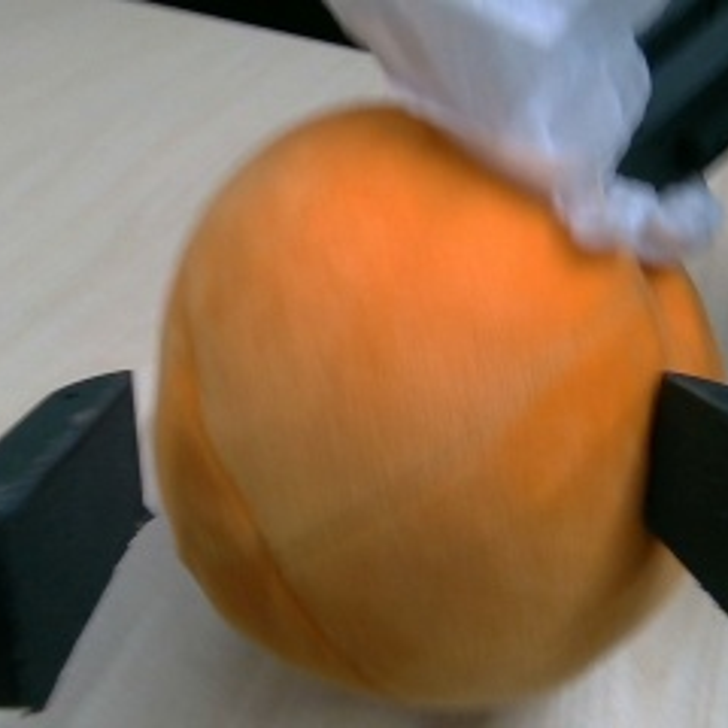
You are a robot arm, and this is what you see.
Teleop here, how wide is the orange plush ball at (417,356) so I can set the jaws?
8.7 centimeters.

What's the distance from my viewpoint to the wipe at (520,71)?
9.4 centimeters.

